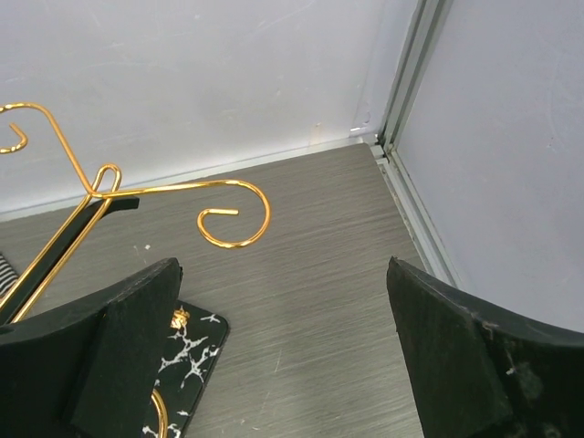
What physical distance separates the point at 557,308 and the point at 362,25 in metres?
0.41

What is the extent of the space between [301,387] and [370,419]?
0.294ft

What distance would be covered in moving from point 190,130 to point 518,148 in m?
0.43

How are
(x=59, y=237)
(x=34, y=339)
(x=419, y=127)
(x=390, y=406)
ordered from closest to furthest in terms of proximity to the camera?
(x=34, y=339) < (x=59, y=237) < (x=390, y=406) < (x=419, y=127)

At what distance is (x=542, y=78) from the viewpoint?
0.34m

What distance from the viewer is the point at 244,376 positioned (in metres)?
0.46

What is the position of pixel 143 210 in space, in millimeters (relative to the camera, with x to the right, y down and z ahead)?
(-230, -21, 573)

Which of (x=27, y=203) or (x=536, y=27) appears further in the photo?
(x=27, y=203)

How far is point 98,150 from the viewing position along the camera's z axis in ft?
1.74

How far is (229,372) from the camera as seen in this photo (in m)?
0.46

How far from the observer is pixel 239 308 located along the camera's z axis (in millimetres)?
495

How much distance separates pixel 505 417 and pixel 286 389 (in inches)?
16.34

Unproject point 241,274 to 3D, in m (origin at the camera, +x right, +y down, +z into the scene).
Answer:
(-0.066, 0.074, 0.520)

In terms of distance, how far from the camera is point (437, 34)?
465 millimetres

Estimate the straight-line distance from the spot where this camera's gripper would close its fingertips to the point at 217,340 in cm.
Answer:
34.8

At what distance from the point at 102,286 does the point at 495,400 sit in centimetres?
54.4

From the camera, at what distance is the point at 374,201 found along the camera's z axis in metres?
0.57

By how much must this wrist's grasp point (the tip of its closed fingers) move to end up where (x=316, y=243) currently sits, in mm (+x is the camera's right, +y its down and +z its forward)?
(46, 12, 391)

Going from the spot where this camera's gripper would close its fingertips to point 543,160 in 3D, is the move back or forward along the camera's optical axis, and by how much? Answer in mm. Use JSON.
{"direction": "forward", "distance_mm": 205}

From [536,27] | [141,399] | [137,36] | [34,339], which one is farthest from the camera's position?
[137,36]

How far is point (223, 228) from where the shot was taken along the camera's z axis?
0.56m

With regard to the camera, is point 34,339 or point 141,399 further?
point 141,399

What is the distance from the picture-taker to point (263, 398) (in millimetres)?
443

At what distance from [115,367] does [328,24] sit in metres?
0.47

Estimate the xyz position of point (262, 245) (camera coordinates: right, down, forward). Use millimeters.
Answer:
(-37, 34, 539)

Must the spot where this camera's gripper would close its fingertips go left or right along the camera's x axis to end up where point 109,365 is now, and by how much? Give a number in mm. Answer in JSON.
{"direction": "left", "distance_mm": 44}
